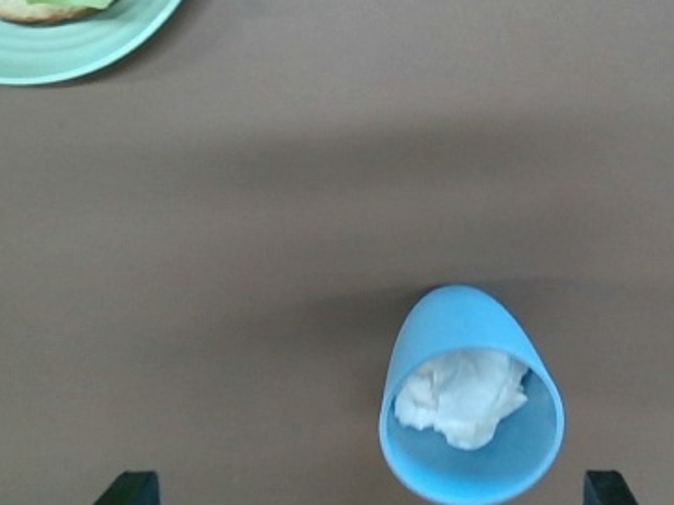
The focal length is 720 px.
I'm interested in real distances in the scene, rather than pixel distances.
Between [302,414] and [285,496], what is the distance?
0.185 ft

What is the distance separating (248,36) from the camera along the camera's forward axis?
363mm

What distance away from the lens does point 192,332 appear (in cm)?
41.6

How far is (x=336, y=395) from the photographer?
0.422 metres

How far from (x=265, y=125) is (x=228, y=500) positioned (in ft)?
0.746

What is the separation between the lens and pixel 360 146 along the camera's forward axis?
14.78 inches

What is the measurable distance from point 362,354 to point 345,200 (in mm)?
90

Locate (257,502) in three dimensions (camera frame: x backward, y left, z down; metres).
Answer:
(-0.448, 0.046, 0.149)

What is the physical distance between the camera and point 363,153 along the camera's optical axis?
0.376 meters

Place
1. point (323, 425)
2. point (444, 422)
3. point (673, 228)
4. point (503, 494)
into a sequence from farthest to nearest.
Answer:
point (323, 425) > point (673, 228) > point (444, 422) > point (503, 494)

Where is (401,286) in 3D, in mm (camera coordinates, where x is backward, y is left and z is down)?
(-397, -36, 18)

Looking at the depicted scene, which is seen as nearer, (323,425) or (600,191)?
(600,191)

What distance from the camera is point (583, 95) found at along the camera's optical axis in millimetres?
357

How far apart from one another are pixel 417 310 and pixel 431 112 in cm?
10.2

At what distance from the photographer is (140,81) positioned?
375 mm

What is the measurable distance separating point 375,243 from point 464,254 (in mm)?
49

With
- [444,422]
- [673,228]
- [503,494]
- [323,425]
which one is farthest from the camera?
[323,425]

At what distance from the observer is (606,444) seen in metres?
0.418

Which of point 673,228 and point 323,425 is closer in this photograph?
point 673,228

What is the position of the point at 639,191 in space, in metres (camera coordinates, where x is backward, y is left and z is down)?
(-0.369, -0.162, -0.033)

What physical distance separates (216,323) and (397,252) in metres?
0.109

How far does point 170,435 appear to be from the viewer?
0.438m

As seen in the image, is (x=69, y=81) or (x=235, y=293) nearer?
(x=69, y=81)
